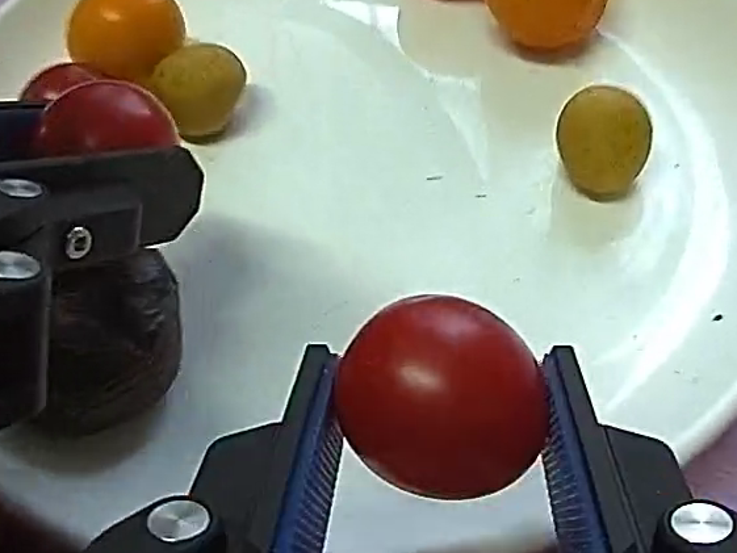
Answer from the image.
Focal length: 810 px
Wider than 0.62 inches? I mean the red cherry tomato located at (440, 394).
Yes

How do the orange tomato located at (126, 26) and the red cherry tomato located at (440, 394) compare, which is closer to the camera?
The red cherry tomato

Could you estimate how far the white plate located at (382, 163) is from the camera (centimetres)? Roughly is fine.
Roughly 22 centimetres

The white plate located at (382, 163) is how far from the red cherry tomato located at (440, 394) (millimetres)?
Roughly 126 millimetres

